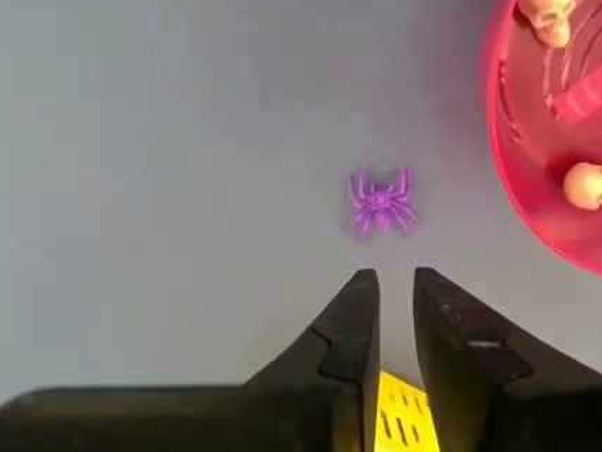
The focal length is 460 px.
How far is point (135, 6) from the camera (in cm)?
14.4
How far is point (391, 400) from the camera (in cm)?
17.8
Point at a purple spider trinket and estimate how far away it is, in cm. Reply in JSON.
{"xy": [380, 200], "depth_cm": 17.1}
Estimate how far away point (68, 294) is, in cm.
18.5
